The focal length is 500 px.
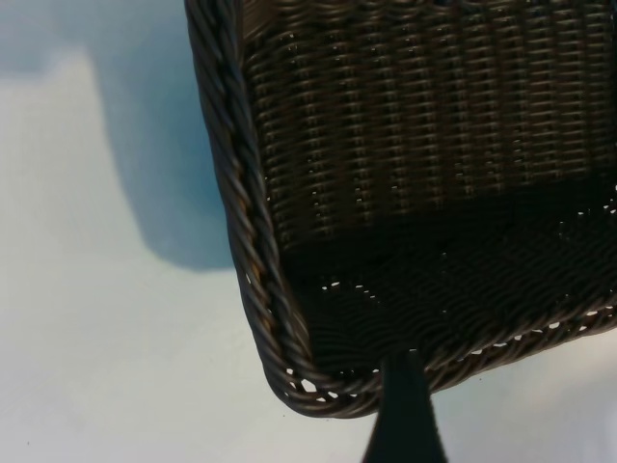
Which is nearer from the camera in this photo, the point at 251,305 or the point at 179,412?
the point at 251,305

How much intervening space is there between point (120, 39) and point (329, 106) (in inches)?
4.24

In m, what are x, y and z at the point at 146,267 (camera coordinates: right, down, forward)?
(-0.090, 0.026, 0.266)

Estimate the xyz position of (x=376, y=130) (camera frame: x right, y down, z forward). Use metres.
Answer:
(0.035, -0.050, 0.280)

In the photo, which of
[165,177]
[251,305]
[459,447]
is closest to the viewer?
[251,305]

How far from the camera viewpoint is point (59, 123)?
0.778 feet

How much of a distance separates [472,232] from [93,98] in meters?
0.223

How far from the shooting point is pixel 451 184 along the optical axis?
30.0 centimetres

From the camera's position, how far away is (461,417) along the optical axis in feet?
1.192

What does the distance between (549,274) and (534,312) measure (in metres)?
0.035

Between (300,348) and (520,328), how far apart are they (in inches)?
4.11

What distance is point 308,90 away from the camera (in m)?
0.264

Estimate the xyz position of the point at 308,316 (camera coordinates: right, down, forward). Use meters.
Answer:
(-0.003, 0.049, 0.250)

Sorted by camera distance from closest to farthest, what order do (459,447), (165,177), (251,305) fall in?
1. (251,305)
2. (165,177)
3. (459,447)

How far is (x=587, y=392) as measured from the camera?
0.404 meters

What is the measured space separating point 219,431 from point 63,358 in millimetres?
101

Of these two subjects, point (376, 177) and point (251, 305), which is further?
point (376, 177)

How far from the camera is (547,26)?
297mm

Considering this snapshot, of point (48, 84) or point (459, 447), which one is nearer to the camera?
point (48, 84)

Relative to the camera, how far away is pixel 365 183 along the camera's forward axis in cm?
28.3

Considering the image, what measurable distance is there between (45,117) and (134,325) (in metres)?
0.115

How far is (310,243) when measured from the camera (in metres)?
0.279

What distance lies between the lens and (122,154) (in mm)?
250
